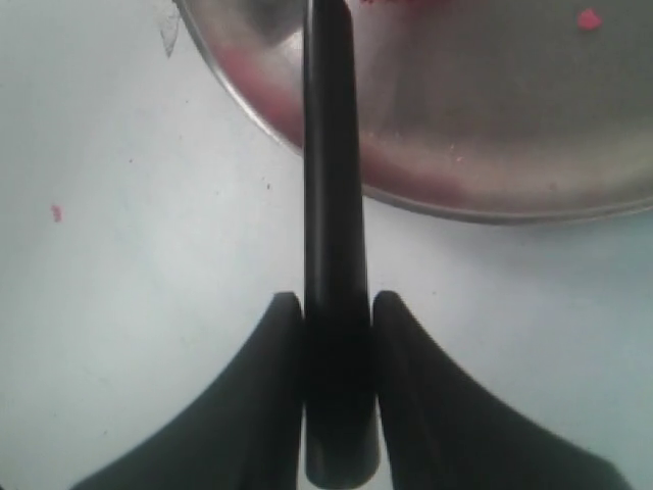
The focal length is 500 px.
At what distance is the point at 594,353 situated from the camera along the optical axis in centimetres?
16.6

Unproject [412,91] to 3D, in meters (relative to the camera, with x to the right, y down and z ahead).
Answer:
(0.031, -0.045, 0.177)

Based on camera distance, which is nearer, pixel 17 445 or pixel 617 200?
pixel 617 200

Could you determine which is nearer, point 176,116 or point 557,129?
point 557,129

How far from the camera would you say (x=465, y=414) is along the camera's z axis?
0.231 feet

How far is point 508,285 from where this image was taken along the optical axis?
0.573ft

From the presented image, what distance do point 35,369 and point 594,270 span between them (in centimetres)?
25.6

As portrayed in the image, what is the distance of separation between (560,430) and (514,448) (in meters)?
0.128

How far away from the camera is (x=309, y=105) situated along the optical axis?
11.8 cm

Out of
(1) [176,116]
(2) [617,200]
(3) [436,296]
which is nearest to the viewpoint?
(2) [617,200]

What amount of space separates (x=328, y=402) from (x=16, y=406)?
236mm

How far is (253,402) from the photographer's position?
0.249ft

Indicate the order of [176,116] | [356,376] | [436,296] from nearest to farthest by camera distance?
[356,376], [436,296], [176,116]

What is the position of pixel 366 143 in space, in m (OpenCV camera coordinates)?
(0.015, -0.028, 0.181)

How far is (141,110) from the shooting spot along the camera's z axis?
0.231 metres

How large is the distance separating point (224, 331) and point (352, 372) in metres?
0.140

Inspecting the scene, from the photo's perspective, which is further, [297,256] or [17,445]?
[17,445]

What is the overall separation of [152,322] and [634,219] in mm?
194

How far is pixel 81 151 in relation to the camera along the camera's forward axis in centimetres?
24.6

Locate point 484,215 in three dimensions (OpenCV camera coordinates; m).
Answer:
(0.051, -0.002, 0.161)

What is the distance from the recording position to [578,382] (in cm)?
16.8

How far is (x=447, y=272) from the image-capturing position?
0.594ft

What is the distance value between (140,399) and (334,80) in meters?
0.179
